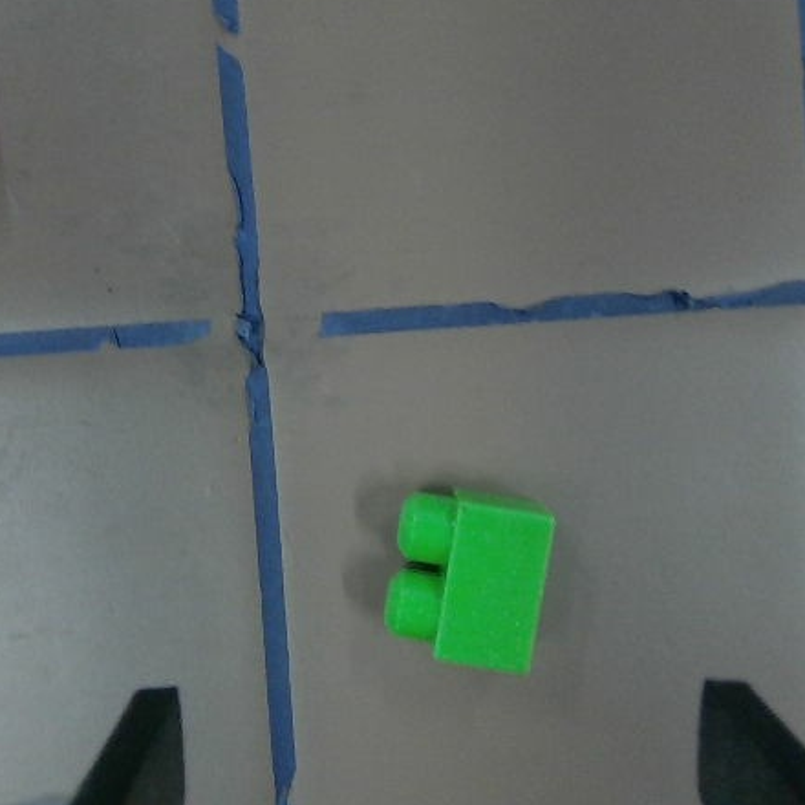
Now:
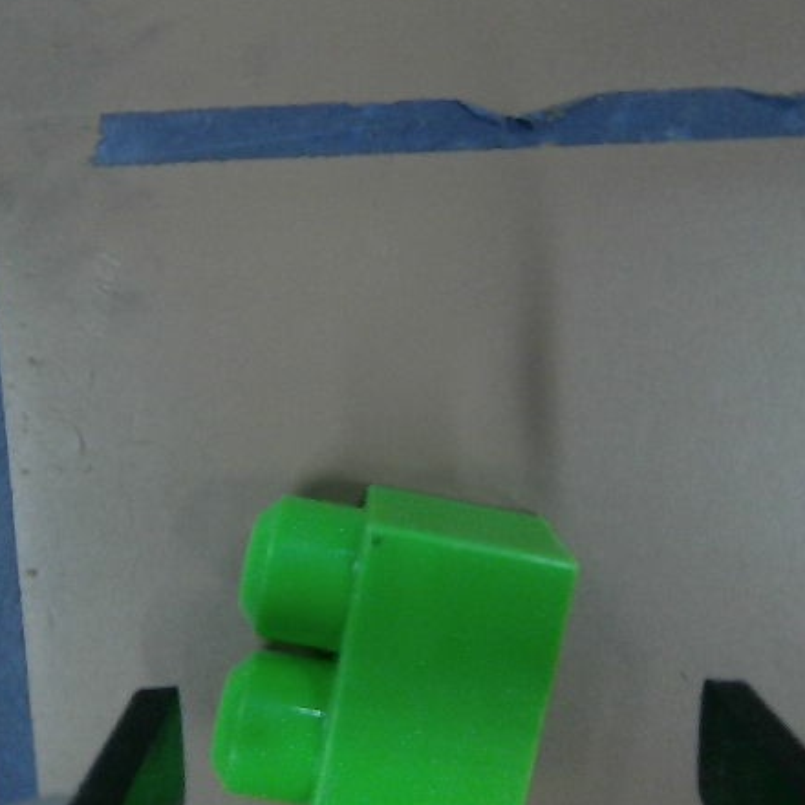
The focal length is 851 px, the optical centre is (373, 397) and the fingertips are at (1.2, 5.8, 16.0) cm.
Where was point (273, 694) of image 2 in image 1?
[414, 586]
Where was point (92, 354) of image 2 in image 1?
[317, 426]
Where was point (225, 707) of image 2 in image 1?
[391, 593]
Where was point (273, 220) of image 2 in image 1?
[404, 360]
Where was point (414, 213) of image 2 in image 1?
[472, 355]
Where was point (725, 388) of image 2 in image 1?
[626, 438]
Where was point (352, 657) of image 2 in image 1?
[453, 565]
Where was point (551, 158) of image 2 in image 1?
[536, 328]
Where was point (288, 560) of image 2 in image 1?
[422, 522]
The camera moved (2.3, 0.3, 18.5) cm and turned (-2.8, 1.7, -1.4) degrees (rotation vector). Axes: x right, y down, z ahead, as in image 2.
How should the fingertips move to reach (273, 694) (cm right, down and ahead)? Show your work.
In image 1: (414, 586)
Lens distortion: small
With the camera's turn undone = (414, 586) rotated by (2.8, -1.7, 1.4) degrees = (384, 543)
Shift in y = 543 − 694 = -151 px
Pixels from centre = 543 − 397 = 146 px
Depth = (focal length × move down − pixels from centre × move ahead) / shift = (851 × 0.3 − 146 × 18.5) / (-151) = (255.3 − 2701) / (-151) = -2445.7 / (-151) = 16.2 cm
Right of the camera = (x − centre x) × depth / focal length = (273 − 373) × 16.2 / 851 = -1.9 cm
Down from the camera = (y − centre y) × depth / focal length = (694 − 397) × 16.2 / 851 = 5.7 cm
Offset = (right, down, depth) − fingertips = (-1.9, 5.7, 16.2) − (1.2, 5.8, 16.0) = (-3.1, -0.1, 0.2) cm
Between the fingers? maybe
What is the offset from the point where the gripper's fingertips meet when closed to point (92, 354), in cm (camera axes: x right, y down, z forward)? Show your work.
In image 1: (317, 426)
Lens distortion: small
With the camera's turn undone = (317, 426) rotated by (2.8, -1.7, 1.4) degrees = (291, 383)
Shift in x = 291 − 92 = 199 px
Pixels from centre = 291 − 373 = -82 px
Depth = (focal length × move right − pixels from centre × move ahead) / shift = (851 × 2.3 − (-82) × 18.5) / 199 = (1957.3 − (-1517)) / 199 = 3474.3 / 199 = 17.5 cm
Right of the camera = (x − centre x) × depth / focal length = (92 − 373) × 17.5 / 851 = -5.8 cm
Down from the camera = (y − centre y) × depth / focal length = (354 − 397) × 17.5 / 851 = -0.9 cm
Offset = (right, down, depth) − fingertips = (-5.8, -0.9, 17.5) − (1.2, 5.8, 16.0) = (-7.0, -6.7, 1.5) cm
Between the fingers? no
